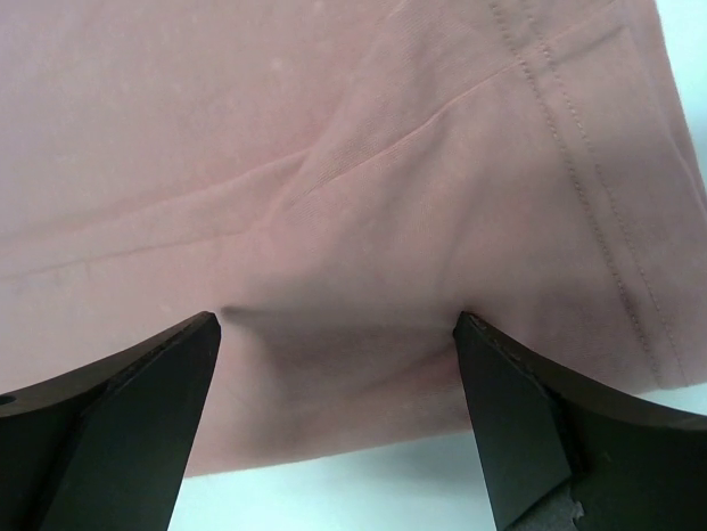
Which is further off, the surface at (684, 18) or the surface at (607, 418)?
the surface at (684, 18)
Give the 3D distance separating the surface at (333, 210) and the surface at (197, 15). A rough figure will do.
roughly 8 centimetres
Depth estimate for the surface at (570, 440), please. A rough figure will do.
roughly 7 centimetres
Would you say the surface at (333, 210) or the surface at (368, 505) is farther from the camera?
the surface at (368, 505)
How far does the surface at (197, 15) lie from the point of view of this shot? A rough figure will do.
roughly 14 centimetres
